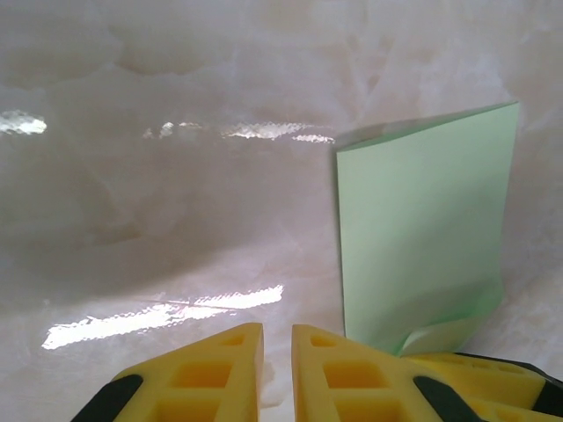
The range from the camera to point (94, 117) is 8.4 cm.
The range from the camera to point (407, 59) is 11.6 cm.
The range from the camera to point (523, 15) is 13.2 cm.
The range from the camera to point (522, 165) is 16.1 cm.
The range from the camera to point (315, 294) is 13.3 cm.
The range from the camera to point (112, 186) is 9.1 cm.
